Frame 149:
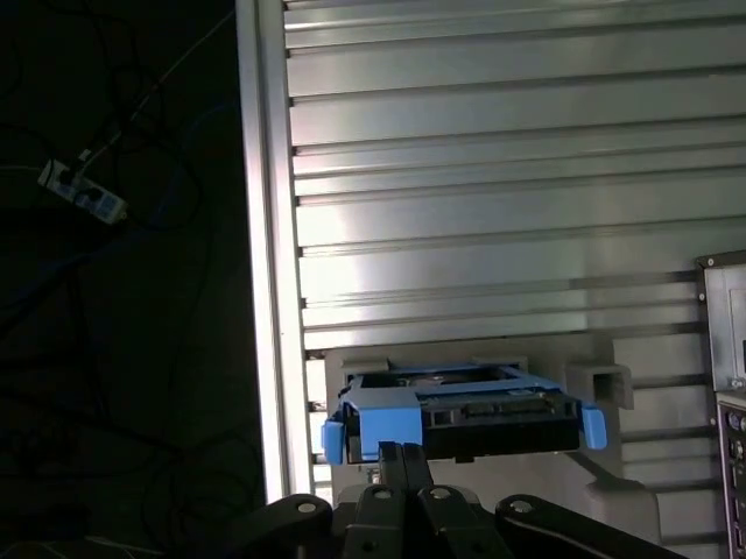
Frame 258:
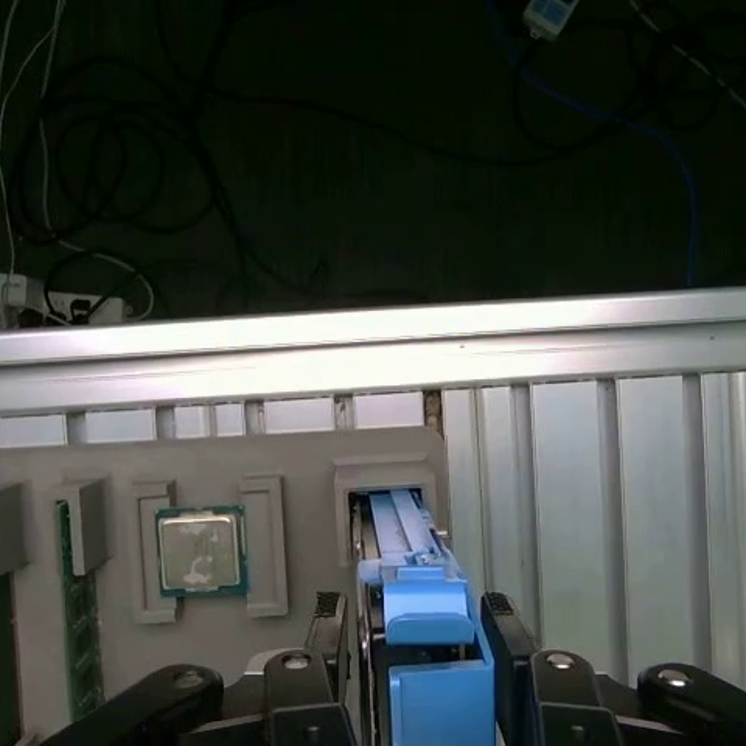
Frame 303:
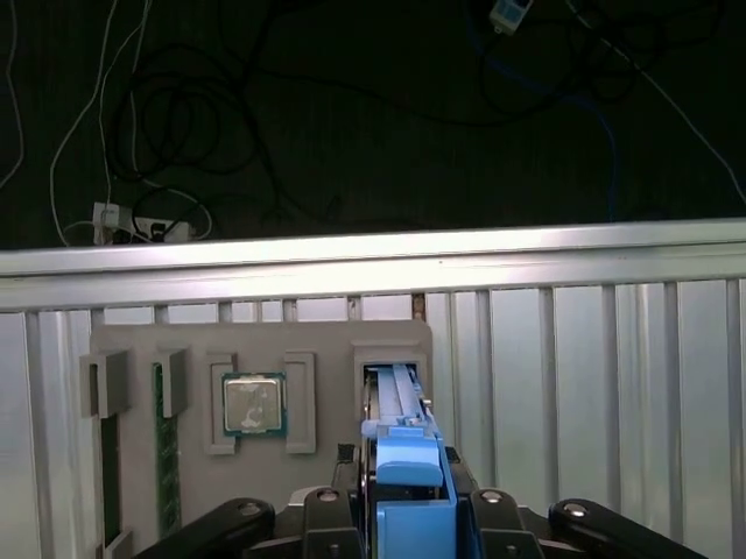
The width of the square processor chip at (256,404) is 3.7 centimetres.
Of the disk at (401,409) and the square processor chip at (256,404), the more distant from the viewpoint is the square processor chip.
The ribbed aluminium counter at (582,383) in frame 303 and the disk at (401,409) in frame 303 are 17.5 centimetres apart.
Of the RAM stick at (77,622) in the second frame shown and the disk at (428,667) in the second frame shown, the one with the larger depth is the RAM stick.
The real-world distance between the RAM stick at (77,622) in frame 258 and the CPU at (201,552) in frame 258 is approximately 5.8 centimetres.
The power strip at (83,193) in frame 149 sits 119.4 centimetres from the camera.
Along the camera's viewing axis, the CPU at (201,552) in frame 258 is 25.6 centimetres out.
